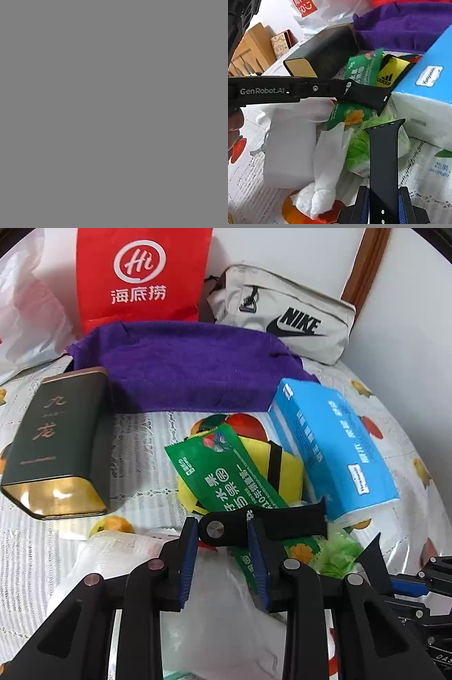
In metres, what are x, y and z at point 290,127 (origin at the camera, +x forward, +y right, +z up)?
(0.184, -0.050, -0.014)

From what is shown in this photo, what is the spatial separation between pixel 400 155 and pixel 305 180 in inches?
3.33

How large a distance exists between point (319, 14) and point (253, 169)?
0.464m

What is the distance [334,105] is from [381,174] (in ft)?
0.352

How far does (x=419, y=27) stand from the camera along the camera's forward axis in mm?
343

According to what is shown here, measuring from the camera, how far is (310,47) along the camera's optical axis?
30.5 centimetres

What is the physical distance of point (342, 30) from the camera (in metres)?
0.318

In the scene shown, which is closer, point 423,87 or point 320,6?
point 423,87

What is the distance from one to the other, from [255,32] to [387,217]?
112.0cm

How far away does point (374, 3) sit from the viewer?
49.2 centimetres

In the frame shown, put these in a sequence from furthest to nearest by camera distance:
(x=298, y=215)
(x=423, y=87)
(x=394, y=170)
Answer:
(x=298, y=215), (x=423, y=87), (x=394, y=170)

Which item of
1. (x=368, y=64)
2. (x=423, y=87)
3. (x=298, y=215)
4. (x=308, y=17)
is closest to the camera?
(x=423, y=87)

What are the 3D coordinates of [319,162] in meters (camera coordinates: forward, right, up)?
(0.158, -0.018, -0.043)

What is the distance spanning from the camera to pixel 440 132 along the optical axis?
133 millimetres

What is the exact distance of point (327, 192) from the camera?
0.467 ft

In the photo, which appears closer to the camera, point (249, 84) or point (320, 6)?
point (249, 84)

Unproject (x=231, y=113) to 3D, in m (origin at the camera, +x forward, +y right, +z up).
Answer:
(0.148, -0.098, 0.003)

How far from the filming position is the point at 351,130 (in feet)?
0.545

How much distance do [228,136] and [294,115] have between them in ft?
0.236

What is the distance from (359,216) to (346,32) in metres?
0.310

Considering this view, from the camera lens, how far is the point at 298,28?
0.889 m

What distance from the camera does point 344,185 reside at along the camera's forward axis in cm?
16.3

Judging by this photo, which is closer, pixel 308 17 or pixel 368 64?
pixel 368 64
